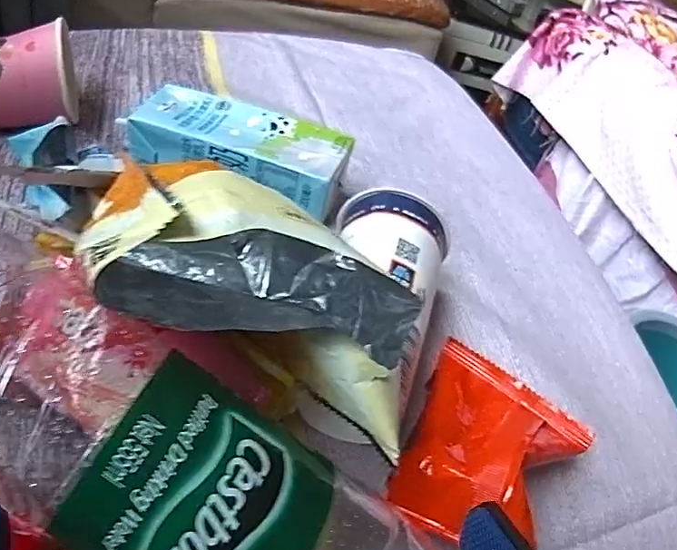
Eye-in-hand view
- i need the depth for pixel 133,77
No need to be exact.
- 39 cm
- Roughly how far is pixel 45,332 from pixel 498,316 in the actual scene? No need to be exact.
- 25 cm
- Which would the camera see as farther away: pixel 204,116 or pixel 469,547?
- pixel 204,116
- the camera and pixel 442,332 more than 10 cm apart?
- yes
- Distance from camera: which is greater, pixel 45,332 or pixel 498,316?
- pixel 498,316
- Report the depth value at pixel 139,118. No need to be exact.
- 29 cm
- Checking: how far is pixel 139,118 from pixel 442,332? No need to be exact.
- 20 cm
